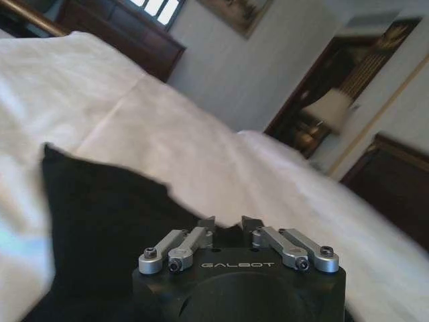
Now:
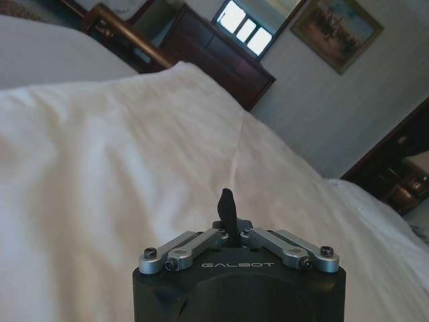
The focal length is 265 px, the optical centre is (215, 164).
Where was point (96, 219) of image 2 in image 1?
out of view
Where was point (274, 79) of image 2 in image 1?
[185, 48]
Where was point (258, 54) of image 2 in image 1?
[166, 24]
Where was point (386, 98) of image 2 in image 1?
[288, 58]
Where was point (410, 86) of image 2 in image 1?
[305, 46]
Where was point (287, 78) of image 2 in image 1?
[198, 46]
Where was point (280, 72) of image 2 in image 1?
[191, 41]
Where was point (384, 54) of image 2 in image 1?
[280, 18]
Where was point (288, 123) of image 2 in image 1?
[206, 91]
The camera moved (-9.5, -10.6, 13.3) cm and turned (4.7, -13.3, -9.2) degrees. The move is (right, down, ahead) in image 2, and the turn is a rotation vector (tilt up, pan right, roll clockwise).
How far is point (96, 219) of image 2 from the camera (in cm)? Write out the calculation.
In image 1: out of view, so can't triangulate
Depth ≈ 21.5 cm
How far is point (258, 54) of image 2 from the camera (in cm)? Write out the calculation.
In image 1: (166, 24)
Lens distortion: small
With the camera's turn undone = (166, 24) rotated by (-4.7, 13.3, 9.2) degrees = (249, 51)
Parallax in x = 249 - 258 = -9 px, too small to triangulate
Depth ≈ 302.2 cm
